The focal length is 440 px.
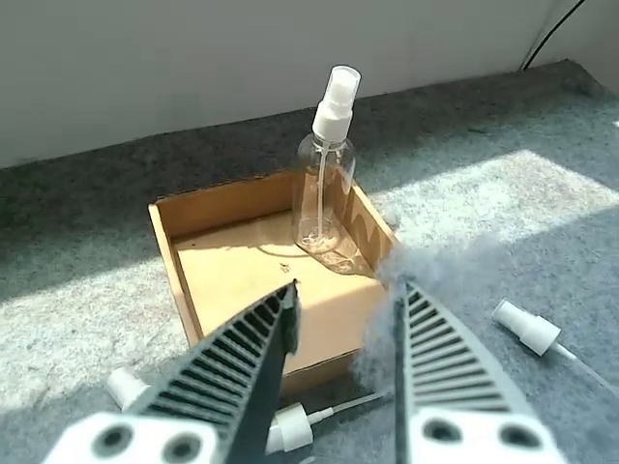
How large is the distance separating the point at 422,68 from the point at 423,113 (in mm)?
61

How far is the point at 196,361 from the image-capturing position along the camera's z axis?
101 millimetres

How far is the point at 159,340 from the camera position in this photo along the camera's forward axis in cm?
28.9

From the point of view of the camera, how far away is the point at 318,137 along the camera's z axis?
0.922ft

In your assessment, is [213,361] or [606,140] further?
[606,140]

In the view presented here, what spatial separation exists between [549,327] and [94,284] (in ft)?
1.046

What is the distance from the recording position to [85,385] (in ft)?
0.873

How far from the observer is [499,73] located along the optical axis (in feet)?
1.919

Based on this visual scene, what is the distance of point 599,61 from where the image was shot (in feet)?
2.179

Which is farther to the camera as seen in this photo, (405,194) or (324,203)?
(405,194)

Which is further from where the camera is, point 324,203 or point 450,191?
point 450,191

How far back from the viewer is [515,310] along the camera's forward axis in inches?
12.25

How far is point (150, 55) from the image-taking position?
36.9 cm

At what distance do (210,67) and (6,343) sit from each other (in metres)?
0.273

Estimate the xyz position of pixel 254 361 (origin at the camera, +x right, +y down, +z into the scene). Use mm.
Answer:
(-13, 31, 103)

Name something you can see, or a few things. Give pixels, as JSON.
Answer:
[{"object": "cardboard box", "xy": [174, 246]}]

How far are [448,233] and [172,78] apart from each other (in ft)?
0.916

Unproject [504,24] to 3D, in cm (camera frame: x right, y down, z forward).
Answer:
(23.5, -24.9, 52.9)
